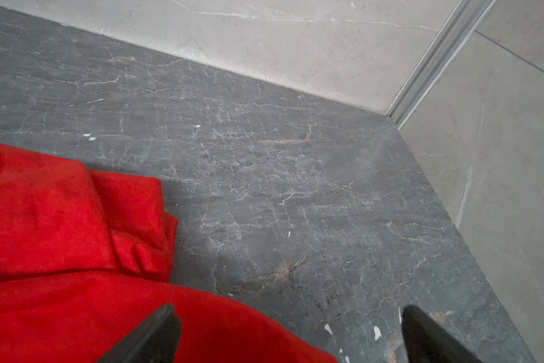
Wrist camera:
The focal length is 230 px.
Prompt: Give a pixel on the red fabric, and its distance along the optical axis in centimetres. (Use "none" if it's out of view.)
Response: (x=65, y=262), 11 centimetres

